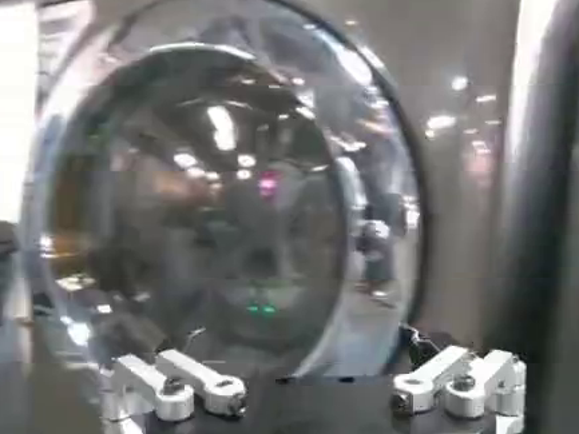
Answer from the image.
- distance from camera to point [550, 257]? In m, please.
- That's 0.431 metres.
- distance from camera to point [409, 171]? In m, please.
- That's 0.443 metres.
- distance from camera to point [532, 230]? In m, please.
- That's 0.435 metres.
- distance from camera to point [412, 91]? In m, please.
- That's 0.461 metres.
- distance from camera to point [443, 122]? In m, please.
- That's 0.452 metres.
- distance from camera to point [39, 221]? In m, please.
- That's 0.572 metres.
